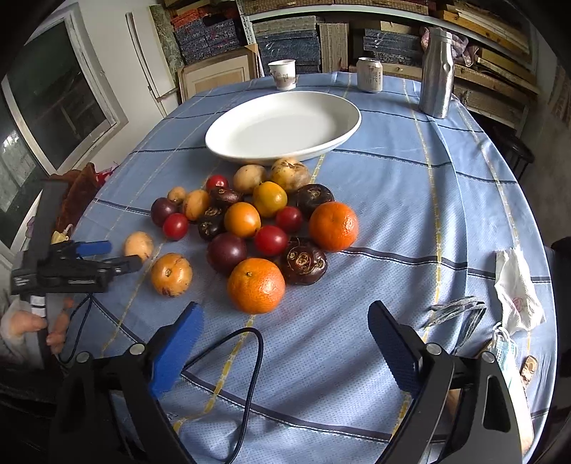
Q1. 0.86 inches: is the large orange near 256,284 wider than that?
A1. Yep

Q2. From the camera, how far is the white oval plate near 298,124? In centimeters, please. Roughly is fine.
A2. 34 centimeters

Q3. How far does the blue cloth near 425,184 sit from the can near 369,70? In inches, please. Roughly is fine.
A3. 14 inches

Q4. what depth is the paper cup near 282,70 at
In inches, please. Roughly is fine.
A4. 17 inches

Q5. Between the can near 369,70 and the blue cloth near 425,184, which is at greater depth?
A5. The can

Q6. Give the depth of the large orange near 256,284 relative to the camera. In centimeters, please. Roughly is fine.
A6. 16 centimeters

